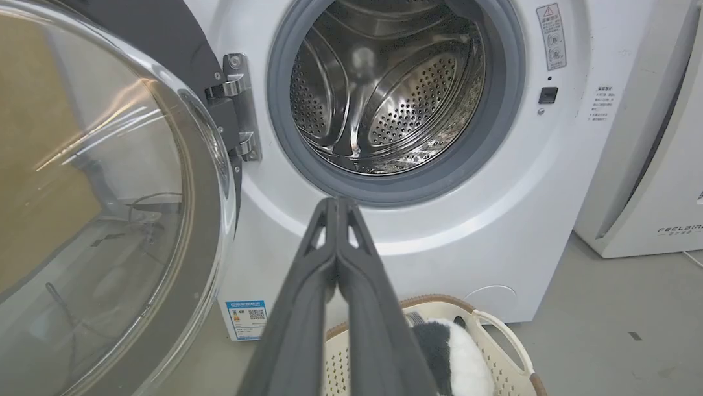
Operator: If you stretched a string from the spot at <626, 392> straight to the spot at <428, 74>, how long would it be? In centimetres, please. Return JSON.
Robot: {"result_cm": 70.2}
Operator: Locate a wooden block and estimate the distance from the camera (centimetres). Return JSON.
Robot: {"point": null, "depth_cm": null}
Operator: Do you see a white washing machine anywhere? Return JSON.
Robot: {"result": true}
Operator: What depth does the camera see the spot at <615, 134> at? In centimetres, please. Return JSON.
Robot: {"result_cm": 73.5}
